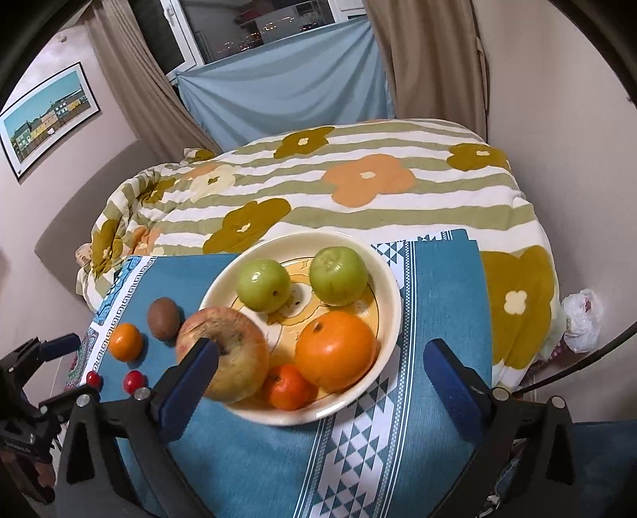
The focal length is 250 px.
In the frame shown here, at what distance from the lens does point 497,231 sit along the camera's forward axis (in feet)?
1.431

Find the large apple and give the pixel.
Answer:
(223, 352)

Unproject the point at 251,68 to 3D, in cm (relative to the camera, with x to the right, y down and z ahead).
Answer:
(-40.4, -121.2, 102.9)

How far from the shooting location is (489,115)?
2.562 ft

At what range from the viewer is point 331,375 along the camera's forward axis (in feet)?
0.507

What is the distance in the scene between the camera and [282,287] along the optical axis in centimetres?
22.7

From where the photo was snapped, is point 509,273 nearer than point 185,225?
Yes

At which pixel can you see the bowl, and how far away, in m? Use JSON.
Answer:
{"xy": [392, 295], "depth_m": 0.195}

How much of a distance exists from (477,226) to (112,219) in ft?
4.562

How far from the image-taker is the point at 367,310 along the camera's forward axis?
22.1cm

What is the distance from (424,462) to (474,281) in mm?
169

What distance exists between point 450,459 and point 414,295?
15.4 centimetres

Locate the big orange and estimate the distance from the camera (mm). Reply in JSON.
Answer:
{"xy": [336, 350], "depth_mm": 155}

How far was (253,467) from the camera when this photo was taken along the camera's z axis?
0.157 metres

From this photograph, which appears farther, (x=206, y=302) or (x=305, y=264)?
(x=305, y=264)

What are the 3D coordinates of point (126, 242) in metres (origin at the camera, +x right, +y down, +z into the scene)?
(-0.886, -0.137, 0.860)

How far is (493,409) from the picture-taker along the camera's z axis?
0.055m

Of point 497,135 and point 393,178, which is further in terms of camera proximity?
point 497,135

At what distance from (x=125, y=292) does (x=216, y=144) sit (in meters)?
1.489

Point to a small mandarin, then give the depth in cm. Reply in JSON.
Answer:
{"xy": [287, 387], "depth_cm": 16.6}

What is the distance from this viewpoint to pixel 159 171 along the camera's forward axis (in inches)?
48.30
